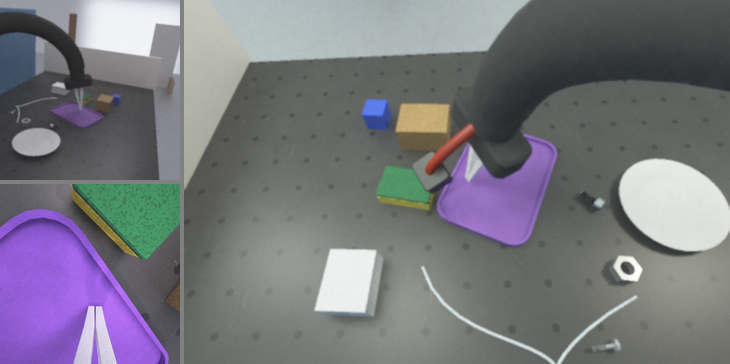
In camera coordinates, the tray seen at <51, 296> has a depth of 9.9 cm.
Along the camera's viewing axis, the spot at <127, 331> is 12.4 cm out.
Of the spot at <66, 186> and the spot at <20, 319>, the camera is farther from the spot at <20, 319>.
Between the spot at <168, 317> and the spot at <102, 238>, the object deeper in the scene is the spot at <168, 317>.
